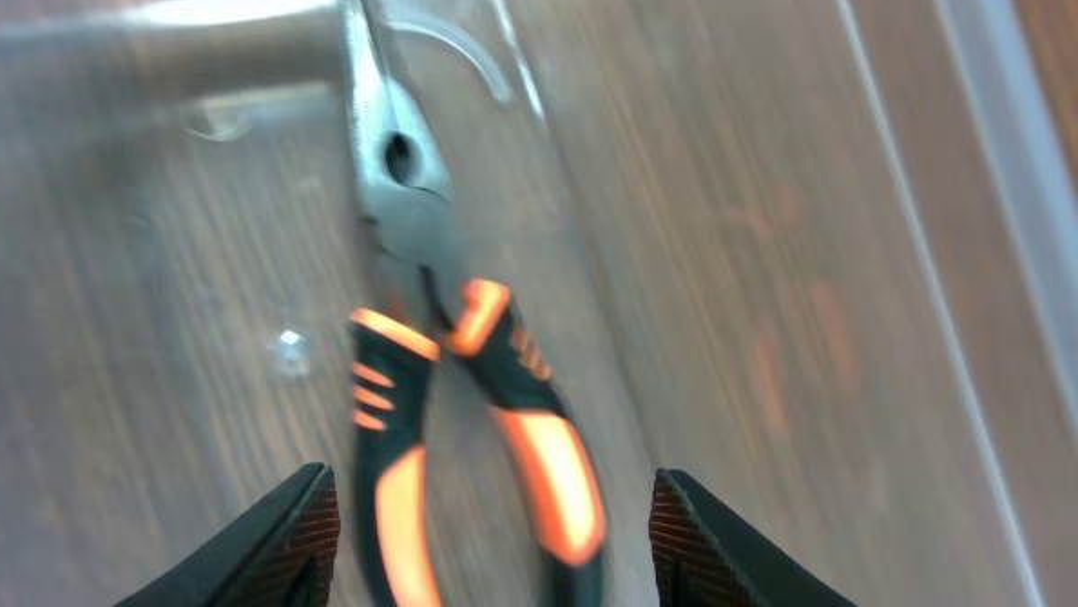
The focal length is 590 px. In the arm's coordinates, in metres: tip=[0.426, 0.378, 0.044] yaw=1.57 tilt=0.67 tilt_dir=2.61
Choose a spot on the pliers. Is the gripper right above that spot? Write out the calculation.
Pliers: pixel (435, 301)
Where the gripper would land: (424, 455)
Error right in the picture ~ 0.003 m
Error up in the picture ~ 0.035 m
Picture right, in the arm's axes = (cos(yaw), sin(yaw)) = (cos(1.57), sin(1.57)) = (0.001, 1.000)
Picture up, in the arm's axes = (-sin(yaw), cos(yaw)) = (-1.000, 0.001)
Move = error right * picture right + error up * picture up = 0.003 * (0.001, 1.000) + 0.035 * (-1.000, 0.001) = (-0.035, 0.003) m
New position = tip + move = (0.426, 0.378) + (-0.035, 0.003) = (0.391, 0.381) m
Length of the move = sqrt((-0.035)**2 + 0.003**2) = 0.035 m
Lined up (within 0.02 m)? 0.035 >= 0.02, so no
